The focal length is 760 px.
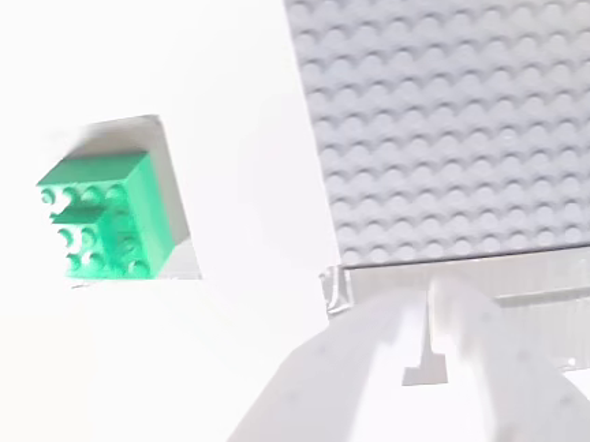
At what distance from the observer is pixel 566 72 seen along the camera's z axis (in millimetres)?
181

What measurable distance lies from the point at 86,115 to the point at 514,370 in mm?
162

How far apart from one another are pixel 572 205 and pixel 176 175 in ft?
0.374

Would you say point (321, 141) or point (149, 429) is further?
point (149, 429)

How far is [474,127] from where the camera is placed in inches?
7.64

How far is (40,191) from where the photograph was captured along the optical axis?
0.671 ft

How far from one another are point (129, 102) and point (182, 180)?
0.028m

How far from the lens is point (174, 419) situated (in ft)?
0.875

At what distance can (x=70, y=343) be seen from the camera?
0.849ft

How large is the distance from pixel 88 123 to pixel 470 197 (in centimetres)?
11.4

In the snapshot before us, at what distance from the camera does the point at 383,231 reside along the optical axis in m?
0.214

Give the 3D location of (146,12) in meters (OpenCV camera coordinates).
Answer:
(-0.042, -0.056, 0.195)

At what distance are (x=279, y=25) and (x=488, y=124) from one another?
0.200ft

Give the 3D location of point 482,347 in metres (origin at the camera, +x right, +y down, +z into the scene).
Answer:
(0.024, 0.017, 0.094)

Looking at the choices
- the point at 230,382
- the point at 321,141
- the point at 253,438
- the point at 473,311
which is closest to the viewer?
the point at 253,438

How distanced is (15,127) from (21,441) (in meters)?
0.155

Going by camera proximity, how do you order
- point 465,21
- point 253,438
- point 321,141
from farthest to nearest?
1. point 321,141
2. point 465,21
3. point 253,438

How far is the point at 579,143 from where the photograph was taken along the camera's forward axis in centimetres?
19.1

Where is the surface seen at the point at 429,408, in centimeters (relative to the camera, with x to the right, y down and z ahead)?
(4.4, 6.5, 24.4)

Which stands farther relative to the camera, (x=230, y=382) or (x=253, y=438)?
(x=230, y=382)

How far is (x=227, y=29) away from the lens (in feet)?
0.635

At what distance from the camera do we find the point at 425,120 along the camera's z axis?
19.6 centimetres
